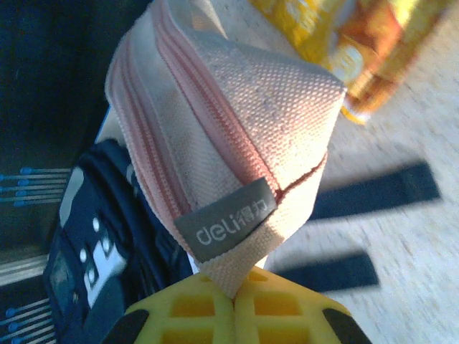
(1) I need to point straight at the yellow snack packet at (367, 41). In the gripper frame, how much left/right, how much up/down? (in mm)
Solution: In the gripper's own frame, pointing the fingers straight at the yellow snack packet at (367, 41) calls for a shift of 75 mm to the right and 70 mm up.
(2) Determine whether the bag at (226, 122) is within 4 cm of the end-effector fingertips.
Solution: no
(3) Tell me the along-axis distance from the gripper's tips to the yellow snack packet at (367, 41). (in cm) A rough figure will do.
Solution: 11 cm ahead.
